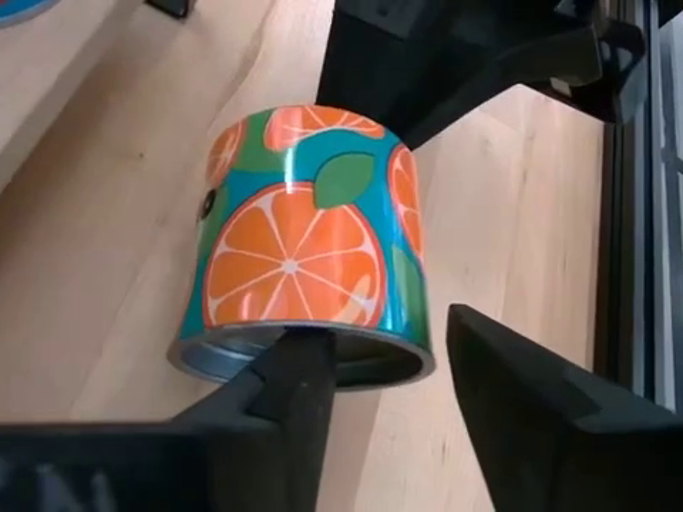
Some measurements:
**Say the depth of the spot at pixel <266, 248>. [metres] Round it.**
0.10 m

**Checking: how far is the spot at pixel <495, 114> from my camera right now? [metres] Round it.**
0.24 m

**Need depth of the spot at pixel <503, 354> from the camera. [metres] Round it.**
0.08 m

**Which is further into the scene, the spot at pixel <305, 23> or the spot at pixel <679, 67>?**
The spot at pixel <679, 67>

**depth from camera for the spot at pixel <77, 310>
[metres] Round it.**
0.14 m

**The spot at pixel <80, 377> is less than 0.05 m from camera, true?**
No

